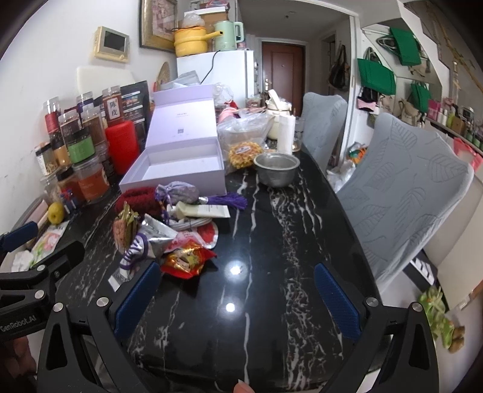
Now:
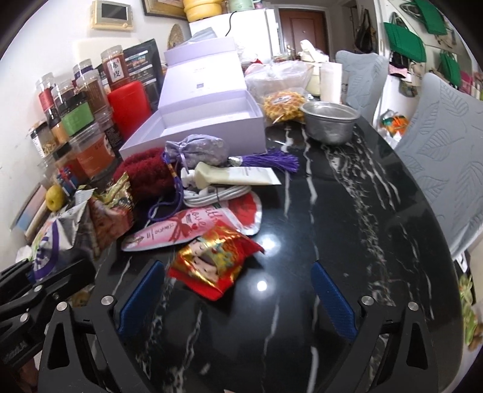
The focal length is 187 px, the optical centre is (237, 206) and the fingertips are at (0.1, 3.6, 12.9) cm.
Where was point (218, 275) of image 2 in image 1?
[190, 268]
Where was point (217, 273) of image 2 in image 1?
[189, 267]
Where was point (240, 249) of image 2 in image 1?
[202, 255]
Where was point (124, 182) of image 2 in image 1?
[131, 212]
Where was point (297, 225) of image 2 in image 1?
[239, 243]
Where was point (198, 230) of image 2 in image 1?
[177, 245]
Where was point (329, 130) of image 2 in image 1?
[272, 178]
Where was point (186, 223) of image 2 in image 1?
[170, 240]
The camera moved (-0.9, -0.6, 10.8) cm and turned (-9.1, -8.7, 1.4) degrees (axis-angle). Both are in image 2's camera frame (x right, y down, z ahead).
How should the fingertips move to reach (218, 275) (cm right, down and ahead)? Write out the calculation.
Same point in image 1: (190, 268)
Lens distortion: too large to triangulate
Depth ~ 12.5 cm
Right of the camera ~ -1.4 cm
Down from the camera ~ 4.9 cm
From the fingertips = (right, down, depth) - fingertips = (-1.4, 4.9, 12.5) - (0.1, 3.6, 12.9) = (-1.5, 1.3, -0.4) cm
If I closed now, would that point be between the fingertips? maybe
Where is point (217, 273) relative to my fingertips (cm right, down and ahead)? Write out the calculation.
Same point in image 1: (189, 267)
Lens distortion: too large to triangulate
Depth ~ 12.5 cm
Right of the camera ~ -1.4 cm
Down from the camera ~ 4.7 cm
From the fingertips = (right, down, depth) - fingertips = (-1.4, 4.7, 12.5) - (0.1, 3.6, 12.9) = (-1.5, 1.1, -0.4) cm
If I closed now, would that point be between the fingertips? yes
